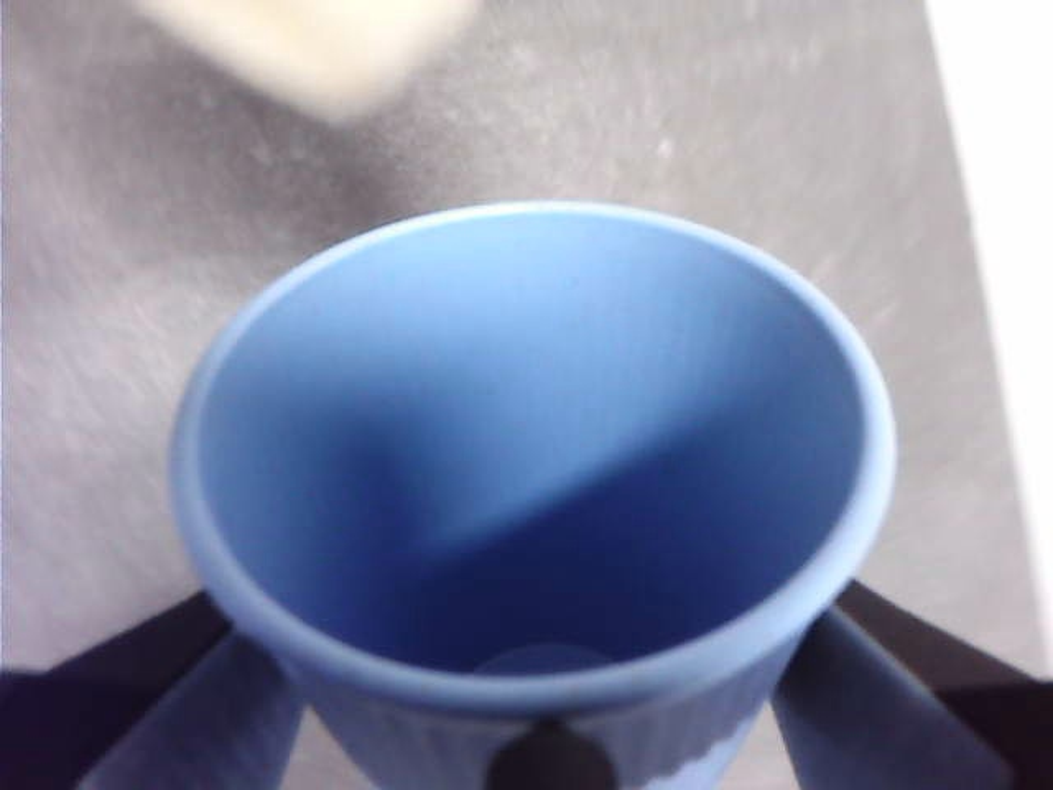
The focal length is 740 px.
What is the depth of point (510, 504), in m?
0.138
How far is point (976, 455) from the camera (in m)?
0.640
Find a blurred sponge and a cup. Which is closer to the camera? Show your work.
Blurred sponge: pixel (315, 40), depth ≈ 22.6 cm
Cup: pixel (527, 463), depth ≈ 13.4 cm
Comparison: 13.4 < 22.6
Closer to the camera: cup
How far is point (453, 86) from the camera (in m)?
0.262
